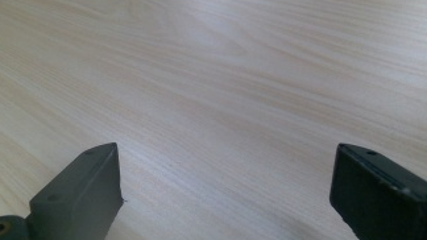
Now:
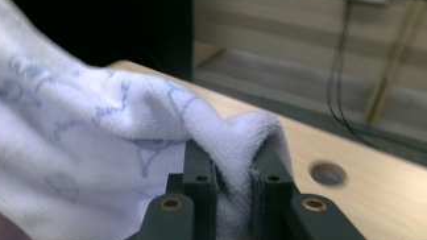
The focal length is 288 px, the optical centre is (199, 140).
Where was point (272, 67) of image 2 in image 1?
out of view
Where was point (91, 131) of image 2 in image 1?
out of view
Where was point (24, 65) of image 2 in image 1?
out of view
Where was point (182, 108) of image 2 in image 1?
out of view
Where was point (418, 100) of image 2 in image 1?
out of view
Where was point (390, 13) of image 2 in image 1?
out of view
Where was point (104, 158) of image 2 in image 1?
out of view
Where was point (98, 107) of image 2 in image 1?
out of view
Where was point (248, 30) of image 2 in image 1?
out of view
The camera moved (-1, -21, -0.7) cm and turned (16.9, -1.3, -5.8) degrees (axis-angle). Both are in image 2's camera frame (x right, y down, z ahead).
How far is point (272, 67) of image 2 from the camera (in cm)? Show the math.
In image 1: out of view, so can't triangulate
Estimated depth ≈ 190.4 cm
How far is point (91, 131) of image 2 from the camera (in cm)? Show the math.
In image 1: out of view, so can't triangulate
Estimated depth ≈ 13.9 cm
